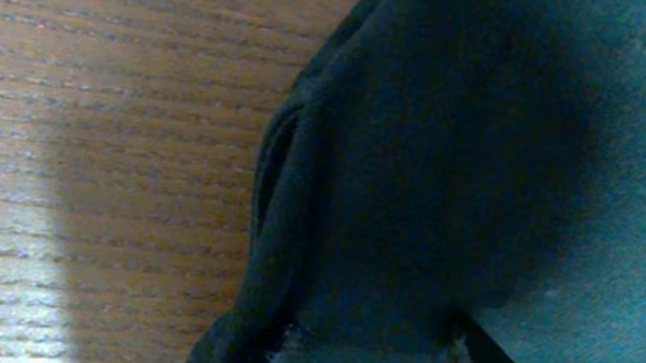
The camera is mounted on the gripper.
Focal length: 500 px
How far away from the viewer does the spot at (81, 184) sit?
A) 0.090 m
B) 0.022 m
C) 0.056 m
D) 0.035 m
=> A) 0.090 m
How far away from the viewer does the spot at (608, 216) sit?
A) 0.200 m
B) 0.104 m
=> B) 0.104 m
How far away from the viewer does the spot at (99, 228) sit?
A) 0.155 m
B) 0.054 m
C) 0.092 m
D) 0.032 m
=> C) 0.092 m
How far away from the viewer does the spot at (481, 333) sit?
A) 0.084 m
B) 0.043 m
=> A) 0.084 m
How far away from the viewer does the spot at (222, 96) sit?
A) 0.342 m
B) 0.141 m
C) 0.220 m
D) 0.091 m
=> D) 0.091 m
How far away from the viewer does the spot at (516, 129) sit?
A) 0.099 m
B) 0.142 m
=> A) 0.099 m
